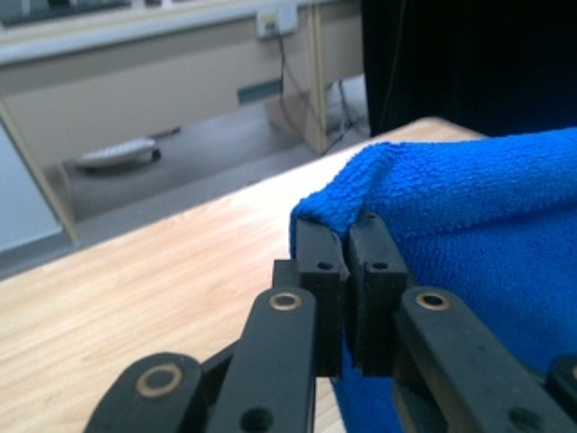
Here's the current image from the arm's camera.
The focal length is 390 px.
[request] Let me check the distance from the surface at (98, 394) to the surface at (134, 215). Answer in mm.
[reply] Roughly 1380 millimetres in a straight line.
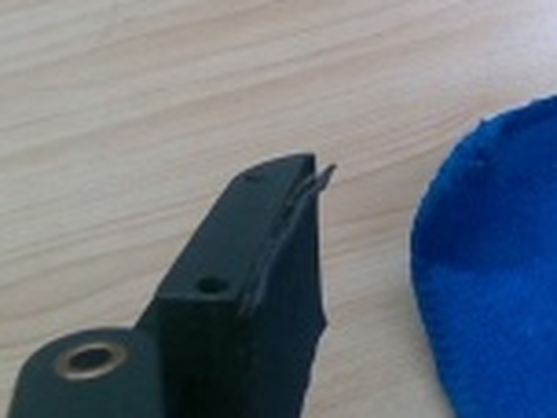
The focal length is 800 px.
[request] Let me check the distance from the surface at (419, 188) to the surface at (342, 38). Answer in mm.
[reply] Roughly 64 millimetres in a straight line.
